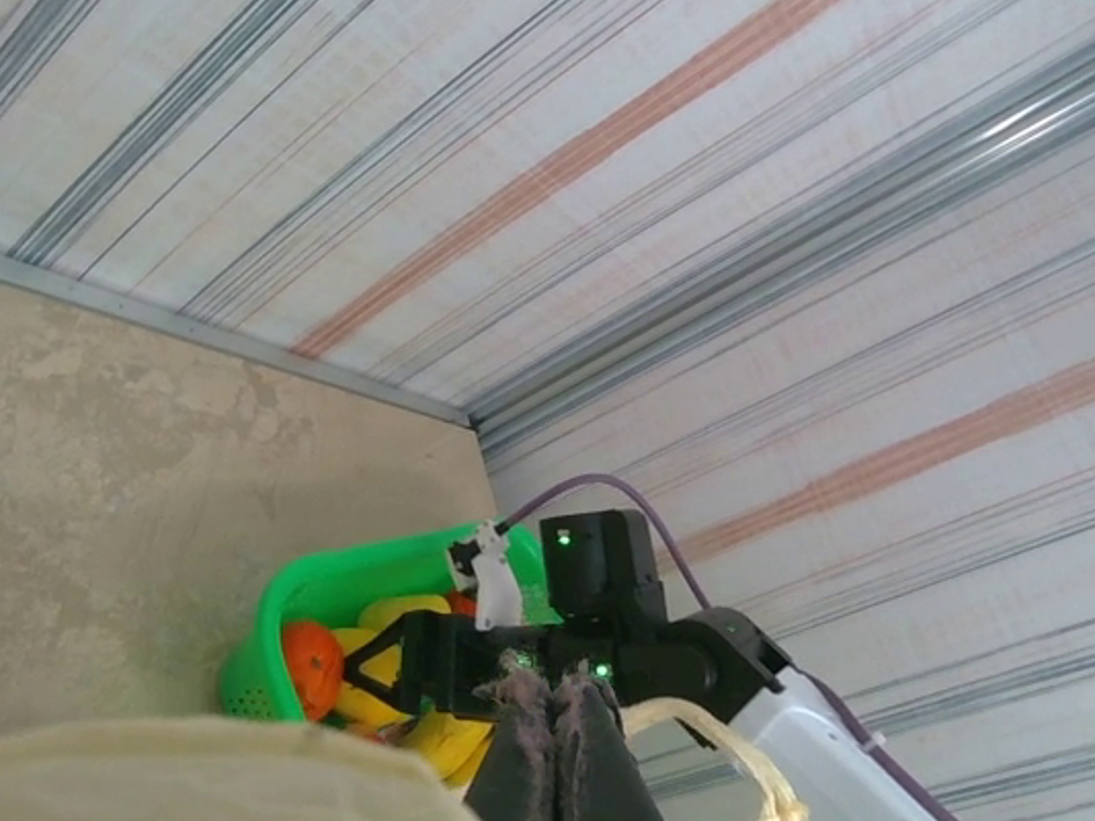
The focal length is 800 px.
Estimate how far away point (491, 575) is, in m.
0.57
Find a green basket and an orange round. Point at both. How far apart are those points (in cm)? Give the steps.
Green basket: at (329, 588), depth ≈ 56.7 cm
Orange round: at (314, 655), depth ≈ 53.6 cm
Gap in the image plane ≈ 4.0 cm
Depth gap = 56.7 - 53.6 = 3.1 cm
Distance = √(gap in the image plane² + depth gap²) = √(4.0² + 3.1²) = 5.1 cm
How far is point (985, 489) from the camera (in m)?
0.75
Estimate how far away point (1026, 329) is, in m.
0.75
